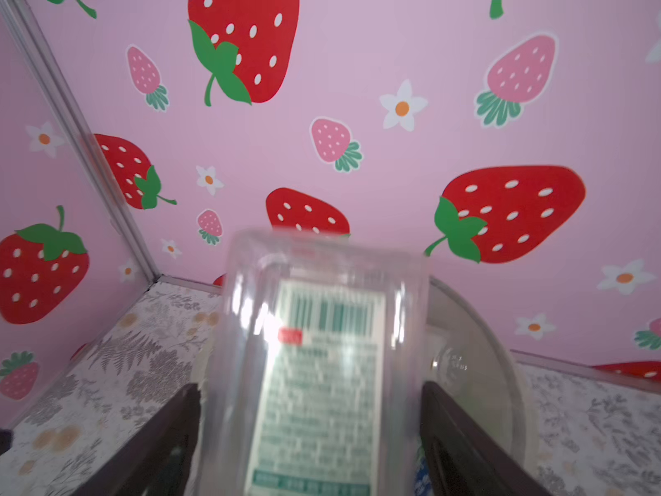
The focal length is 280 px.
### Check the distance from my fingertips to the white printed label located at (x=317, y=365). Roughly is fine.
About 0.02 m

